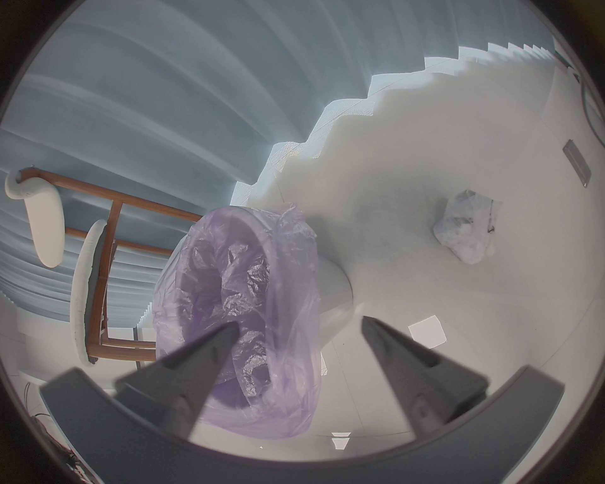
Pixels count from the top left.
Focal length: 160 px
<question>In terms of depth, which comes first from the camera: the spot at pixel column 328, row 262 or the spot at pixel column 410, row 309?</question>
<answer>spot at pixel column 410, row 309</answer>
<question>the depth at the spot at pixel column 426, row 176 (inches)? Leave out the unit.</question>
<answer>10.7</answer>
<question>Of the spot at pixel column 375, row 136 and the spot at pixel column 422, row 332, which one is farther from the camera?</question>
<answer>spot at pixel column 375, row 136</answer>
